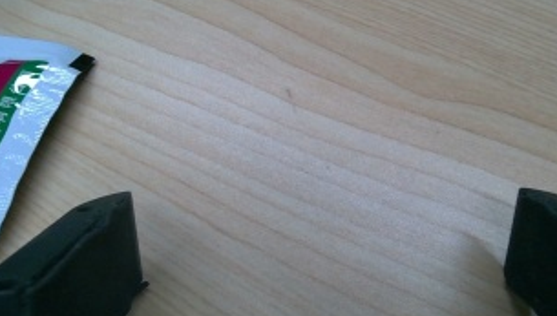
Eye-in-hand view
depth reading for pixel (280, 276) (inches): 3.9
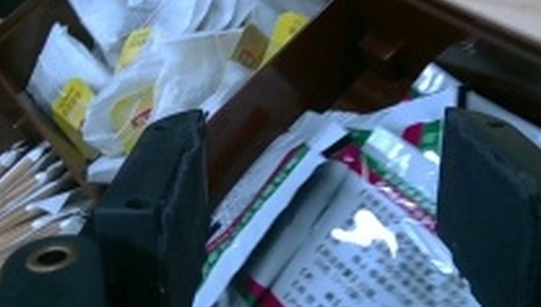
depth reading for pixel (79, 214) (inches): 8.1
